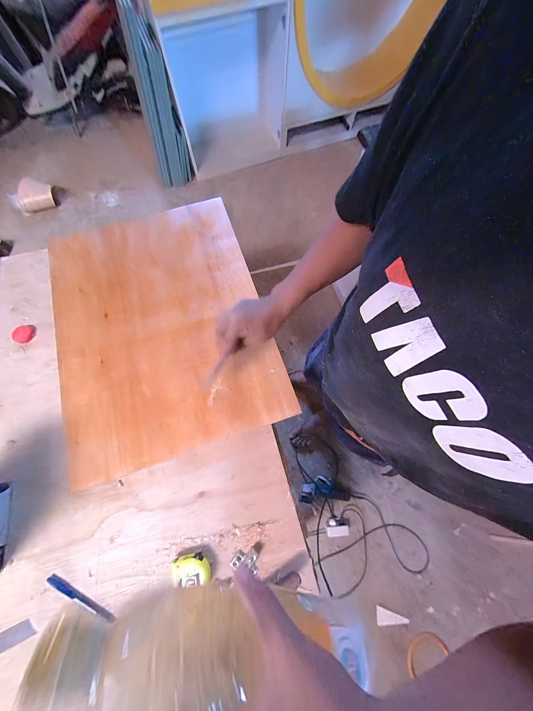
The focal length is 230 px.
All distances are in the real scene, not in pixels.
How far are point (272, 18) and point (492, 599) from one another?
3.03 m

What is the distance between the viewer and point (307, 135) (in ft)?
5.92

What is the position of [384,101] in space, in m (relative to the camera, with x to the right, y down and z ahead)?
(0.890, -1.914, 1.767)

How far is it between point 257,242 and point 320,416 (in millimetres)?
1392

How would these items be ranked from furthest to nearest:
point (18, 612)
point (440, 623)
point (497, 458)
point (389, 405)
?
point (440, 623) > point (18, 612) > point (389, 405) > point (497, 458)

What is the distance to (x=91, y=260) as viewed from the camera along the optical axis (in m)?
0.65

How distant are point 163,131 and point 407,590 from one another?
10.707 feet

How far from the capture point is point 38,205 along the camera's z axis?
1846 mm

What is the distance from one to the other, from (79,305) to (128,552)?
1.922 feet

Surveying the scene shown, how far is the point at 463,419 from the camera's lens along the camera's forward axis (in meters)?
0.19

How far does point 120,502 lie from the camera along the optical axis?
0.49 meters

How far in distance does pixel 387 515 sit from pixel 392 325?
1.43m

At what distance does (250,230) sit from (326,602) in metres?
2.29

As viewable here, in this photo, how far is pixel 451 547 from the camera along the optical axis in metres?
1.19

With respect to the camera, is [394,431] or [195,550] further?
[195,550]

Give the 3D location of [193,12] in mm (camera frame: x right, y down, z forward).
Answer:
(-349, -1634, 1119)

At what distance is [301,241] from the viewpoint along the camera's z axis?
191.4 cm

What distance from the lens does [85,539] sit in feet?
1.55

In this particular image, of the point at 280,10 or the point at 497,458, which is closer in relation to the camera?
the point at 497,458

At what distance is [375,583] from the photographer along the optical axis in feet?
3.81

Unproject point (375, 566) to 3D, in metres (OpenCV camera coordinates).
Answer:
(0.554, 1.074, 1.193)

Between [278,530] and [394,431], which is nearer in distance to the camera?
[394,431]

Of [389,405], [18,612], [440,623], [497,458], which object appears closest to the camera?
[497,458]
